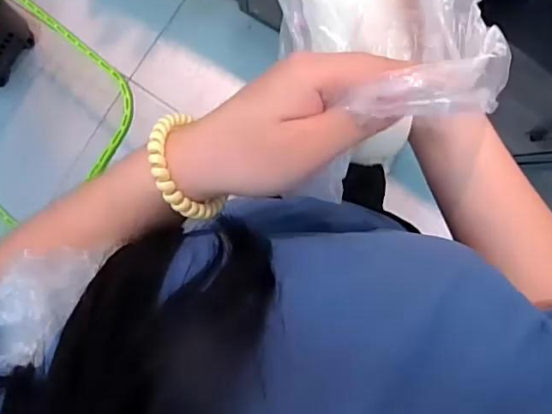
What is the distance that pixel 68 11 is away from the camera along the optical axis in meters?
1.38

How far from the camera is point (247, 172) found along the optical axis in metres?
0.24

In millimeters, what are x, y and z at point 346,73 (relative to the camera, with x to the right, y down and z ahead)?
(34, -61, 239)

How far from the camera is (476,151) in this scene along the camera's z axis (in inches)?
13.70

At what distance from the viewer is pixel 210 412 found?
18.4cm

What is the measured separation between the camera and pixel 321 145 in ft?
0.77

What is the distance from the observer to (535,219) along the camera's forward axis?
35.1cm

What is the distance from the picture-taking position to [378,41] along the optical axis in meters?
0.27

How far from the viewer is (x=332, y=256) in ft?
0.92

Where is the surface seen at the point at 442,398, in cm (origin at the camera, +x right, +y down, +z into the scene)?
(7.1, 8.1, 20.4)

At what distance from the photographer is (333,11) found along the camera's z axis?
0.27 m

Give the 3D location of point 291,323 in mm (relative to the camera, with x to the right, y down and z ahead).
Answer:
(7, 51, 228)
